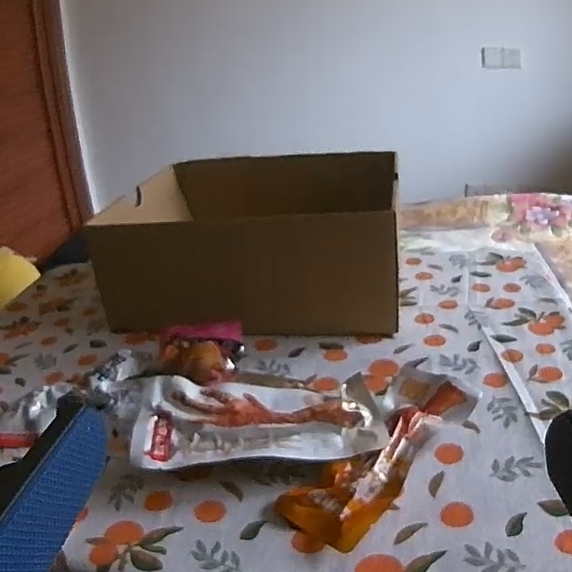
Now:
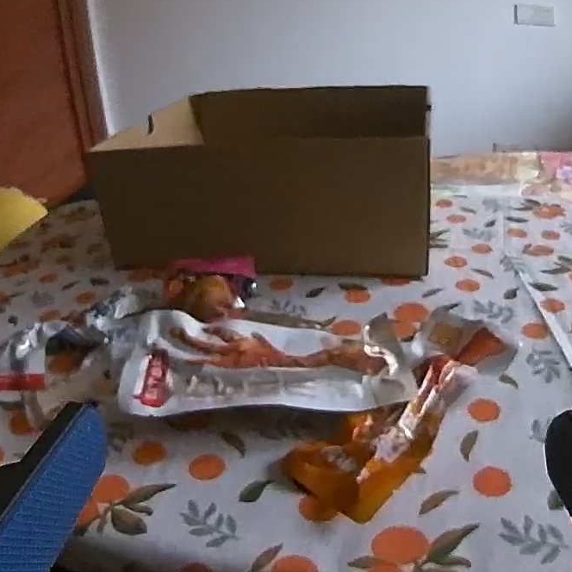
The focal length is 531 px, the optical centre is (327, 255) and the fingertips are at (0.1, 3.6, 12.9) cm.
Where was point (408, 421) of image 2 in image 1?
[382, 466]
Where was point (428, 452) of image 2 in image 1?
[400, 492]
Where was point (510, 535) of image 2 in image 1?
[473, 558]
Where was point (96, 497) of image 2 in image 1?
[113, 539]
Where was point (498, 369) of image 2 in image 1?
[461, 417]
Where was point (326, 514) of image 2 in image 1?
[315, 547]
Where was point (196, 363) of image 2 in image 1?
[197, 422]
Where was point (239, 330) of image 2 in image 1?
[232, 392]
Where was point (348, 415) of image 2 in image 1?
[330, 463]
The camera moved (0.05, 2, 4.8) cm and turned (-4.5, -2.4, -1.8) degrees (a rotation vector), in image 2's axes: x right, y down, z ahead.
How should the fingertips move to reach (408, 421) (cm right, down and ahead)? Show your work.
In image 1: (382, 466)
Lens distortion: large, but it has little effect on this depth
Without the rotation = (382, 466) rotated by (4.5, 2.4, 1.8) degrees = (397, 422)
Shift in x = 397 - 408 = -11 px
Pixels from centre = 397 - 327 = 70 px
Depth = (focal length * move right - pixels from centre * move ahead) / shift = (531 * 0.05 - 70 * 4.8) / (-11) = (26.55 - 336) / (-11) = -309.45 / (-11) = 28.1 cm
Right of the camera ~ 4.5 cm
Down from the camera ~ 9.2 cm
Offset = (right, down, depth) - fingertips = (4.5, 9.2, 28.1) - (0.1, 3.6, 12.9) = (4.4, 5.6, 15.2) cm
If I closed now, would that point be between the fingertips? no
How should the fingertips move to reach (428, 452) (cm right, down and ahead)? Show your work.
In image 1: (400, 492)
Lens distortion: large, but it has little effect on this depth
Without the rotation = (400, 492) rotated by (4.5, 2.4, 1.8) degrees = (413, 447)
Shift in x = 413 - 428 = -15 px
Pixels from centre = 413 - 327 = 86 px
Depth = (focal length * move right - pixels from centre * move ahead) / shift = (531 * 0.05 - 86 * 4.8) / (-15) = (26.55 - 412.8) / (-15) = -386.25 / (-15) = 25.8 cm
Right of the camera ~ 5.2 cm
Down from the camera ~ 10.2 cm
Offset = (right, down, depth) - fingertips = (5.2, 10.2, 25.8) - (0.1, 3.6, 12.9) = (5.1, 6.6, 12.9) cm
If I closed now, would that point be between the fingertips? no
